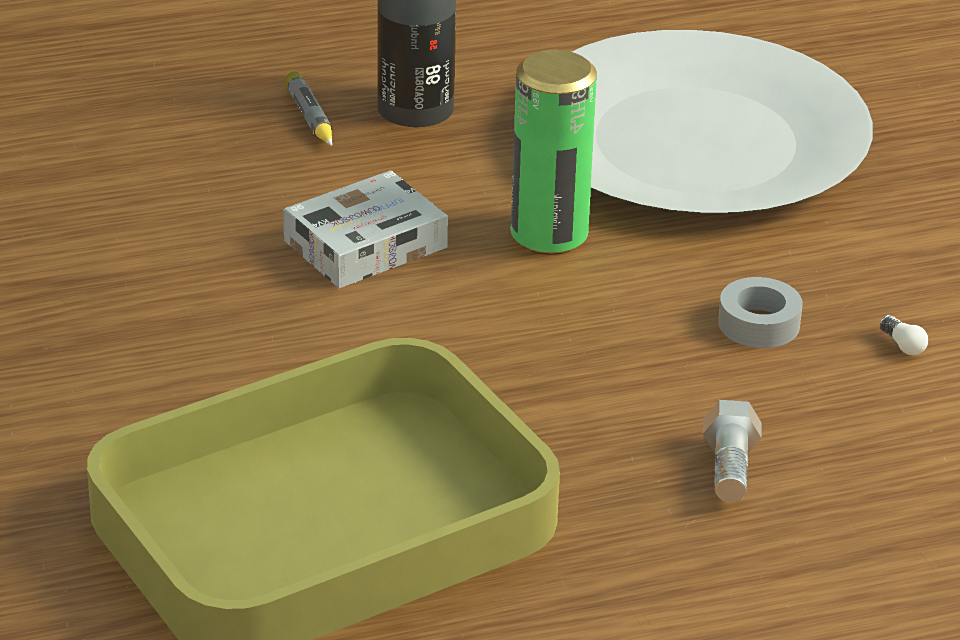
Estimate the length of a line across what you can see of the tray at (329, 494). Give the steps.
Physical size ~ 25.4 cm
Opposite edges: (122, 565), (528, 428)
Size in pixels = sqrt((528 - 122)**2 + (565 - 428)**2) = 428 px
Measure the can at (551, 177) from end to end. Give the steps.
Physical size ~ 14.0 cm
Opposite edges: (549, 254), (557, 50)
Size in pixels = sqrt((557 - 549)**2 + (254 - 50)**2) = 204 px
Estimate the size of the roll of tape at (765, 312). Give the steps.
Physical size ~ 5.2 cm
Opposite edges: (719, 308), (800, 316)
Size in pixels = sqrt((800 - 719)**2 + (316 - 308)**2) = 81 px
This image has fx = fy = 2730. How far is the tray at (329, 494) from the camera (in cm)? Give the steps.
Distance from the camera = focal length * physical size / size in pixels = 2730 * 25.4 / 428 = 162.0 cm
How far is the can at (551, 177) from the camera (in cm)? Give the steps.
Distance from the camera = focal length * physical size / size in pixels = 2730 * 14.0 / 204 = 187.4 cm
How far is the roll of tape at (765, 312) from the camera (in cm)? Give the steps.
Distance from the camera = focal length * physical size / size in pixels = 2730 * 5.2 / 81 = 175.3 cm
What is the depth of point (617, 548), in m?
1.605
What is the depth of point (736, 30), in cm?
210.9
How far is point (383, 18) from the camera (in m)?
1.944
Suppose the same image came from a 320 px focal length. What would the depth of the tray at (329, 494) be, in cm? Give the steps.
Distance from the camera = focal length * physical size / size in pixels = 320 * 25.4 / 428 = 19.0 cm
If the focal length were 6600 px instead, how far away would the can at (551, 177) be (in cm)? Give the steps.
Distance from the camera = focal length * physical size / size in pixels = 6600 * 14.0 / 204 = 452.9 cm
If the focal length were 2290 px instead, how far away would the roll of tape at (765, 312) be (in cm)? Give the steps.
Distance from the camera = focal length * physical size / size in pixels = 2290 * 5.2 / 81 = 147.0 cm
